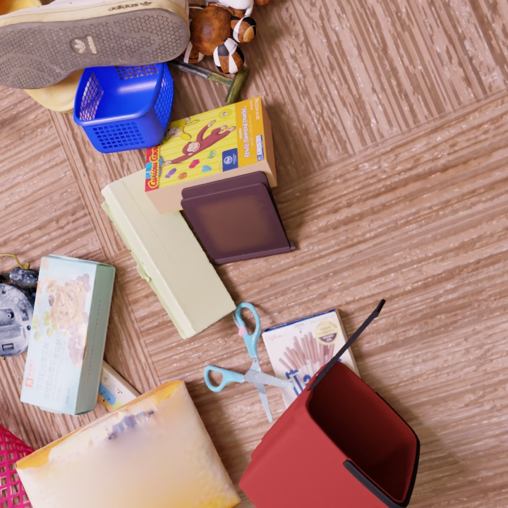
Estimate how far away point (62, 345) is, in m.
0.719
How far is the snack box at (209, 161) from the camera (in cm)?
66.9
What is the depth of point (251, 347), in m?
0.680
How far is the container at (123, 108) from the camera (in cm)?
68.6
